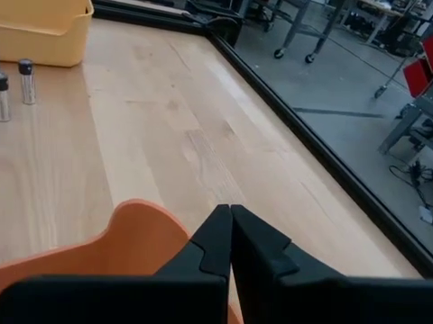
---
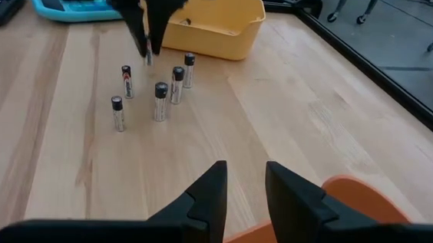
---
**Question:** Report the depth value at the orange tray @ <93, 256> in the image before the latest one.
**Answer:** 0.173 metres

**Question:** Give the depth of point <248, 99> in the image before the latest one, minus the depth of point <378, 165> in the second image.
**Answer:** 0.204 metres

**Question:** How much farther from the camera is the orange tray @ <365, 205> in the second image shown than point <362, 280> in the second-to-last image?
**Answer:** 0.139 metres

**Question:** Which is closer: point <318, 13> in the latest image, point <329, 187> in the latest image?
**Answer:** Point <329, 187> in the latest image

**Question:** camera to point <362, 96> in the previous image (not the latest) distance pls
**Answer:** 3.200 metres

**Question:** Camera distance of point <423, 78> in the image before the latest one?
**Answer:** 2.825 metres

